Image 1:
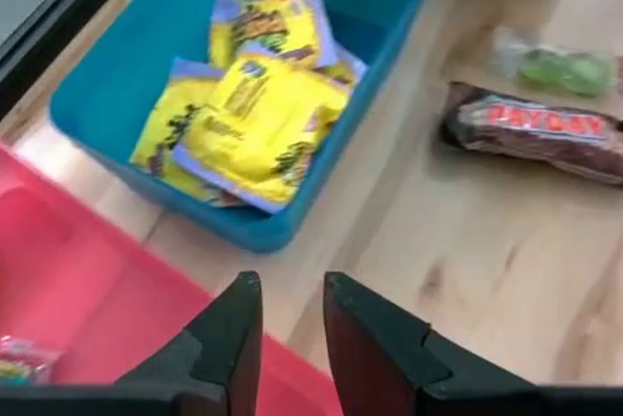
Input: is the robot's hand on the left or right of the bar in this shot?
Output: left
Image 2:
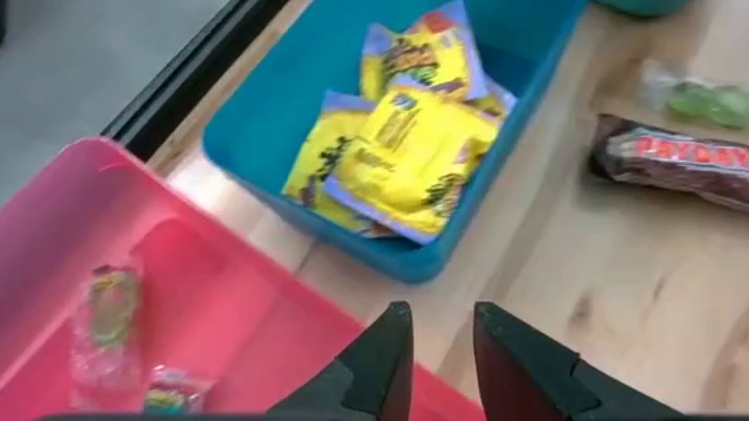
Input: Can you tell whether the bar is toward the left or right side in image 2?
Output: right
